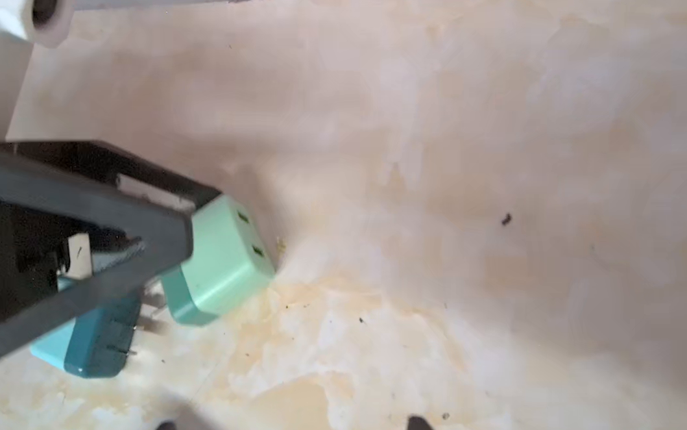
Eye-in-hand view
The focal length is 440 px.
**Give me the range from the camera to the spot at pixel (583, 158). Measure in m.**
0.181 m

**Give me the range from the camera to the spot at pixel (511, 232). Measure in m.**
0.181 m

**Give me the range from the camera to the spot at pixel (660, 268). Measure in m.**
0.164 m

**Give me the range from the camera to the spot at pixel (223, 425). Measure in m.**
0.193 m

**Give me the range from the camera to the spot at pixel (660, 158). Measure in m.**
0.173 m

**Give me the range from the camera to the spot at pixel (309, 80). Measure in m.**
0.229 m

